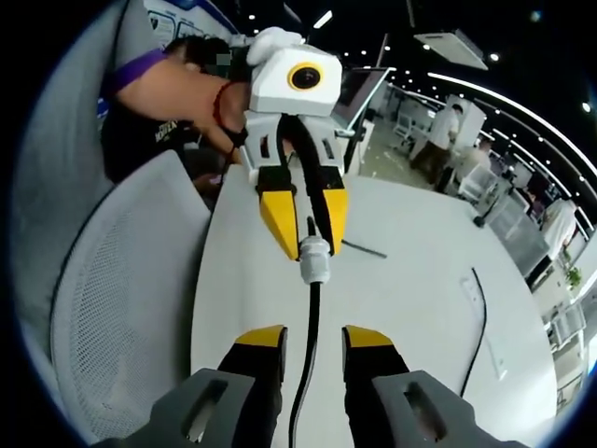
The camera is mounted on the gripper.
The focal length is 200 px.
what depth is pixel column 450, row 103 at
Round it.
around 269 cm
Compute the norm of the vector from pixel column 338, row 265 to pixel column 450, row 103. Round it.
around 470 cm
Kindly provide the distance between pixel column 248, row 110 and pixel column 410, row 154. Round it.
around 448 cm
